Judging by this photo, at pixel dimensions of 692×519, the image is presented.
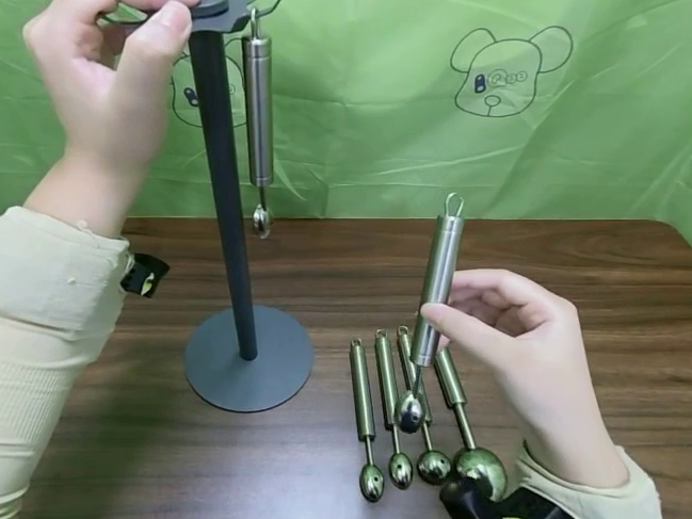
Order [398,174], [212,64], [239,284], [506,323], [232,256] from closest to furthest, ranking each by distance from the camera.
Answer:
[212,64], [506,323], [232,256], [239,284], [398,174]

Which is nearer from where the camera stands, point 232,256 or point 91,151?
point 91,151

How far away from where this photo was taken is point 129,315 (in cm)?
55.0

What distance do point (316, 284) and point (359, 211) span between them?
152mm

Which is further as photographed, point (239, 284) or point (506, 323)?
point (239, 284)

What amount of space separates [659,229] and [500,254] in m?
0.249

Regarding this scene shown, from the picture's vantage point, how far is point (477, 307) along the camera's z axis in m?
0.337

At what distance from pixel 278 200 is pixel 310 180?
0.265 ft

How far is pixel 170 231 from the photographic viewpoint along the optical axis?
66.3 cm

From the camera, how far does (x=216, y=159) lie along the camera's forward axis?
0.997 feet

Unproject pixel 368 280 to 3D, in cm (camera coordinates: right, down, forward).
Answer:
(2.7, 2.9, 63.5)

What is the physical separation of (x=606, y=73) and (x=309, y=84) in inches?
12.49

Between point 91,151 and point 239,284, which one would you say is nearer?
point 91,151

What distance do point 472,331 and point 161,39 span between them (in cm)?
22.2

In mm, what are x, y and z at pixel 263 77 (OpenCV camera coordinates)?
(-44, -107, 256)

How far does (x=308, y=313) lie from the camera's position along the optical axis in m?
0.589

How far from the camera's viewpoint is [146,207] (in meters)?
0.654

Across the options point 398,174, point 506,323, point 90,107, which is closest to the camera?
point 90,107

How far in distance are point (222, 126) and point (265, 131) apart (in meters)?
0.027

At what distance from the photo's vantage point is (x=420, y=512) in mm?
459

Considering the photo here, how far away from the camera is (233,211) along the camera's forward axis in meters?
0.344

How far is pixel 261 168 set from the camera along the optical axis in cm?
30.5

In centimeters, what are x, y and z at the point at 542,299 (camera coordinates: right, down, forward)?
(11.1, 2.5, 30.0)
